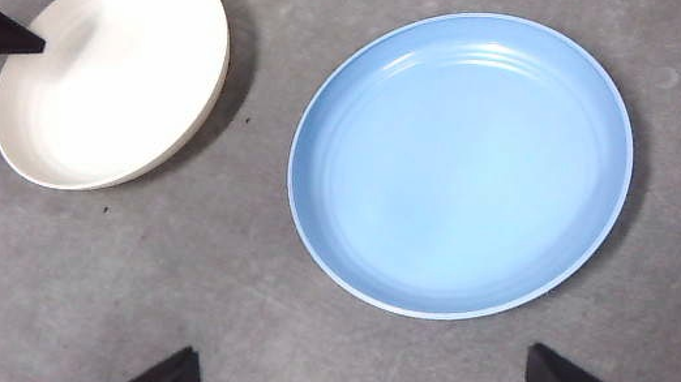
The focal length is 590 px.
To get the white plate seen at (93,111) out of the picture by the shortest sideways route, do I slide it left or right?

Left

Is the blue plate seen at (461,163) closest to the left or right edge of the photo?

Right

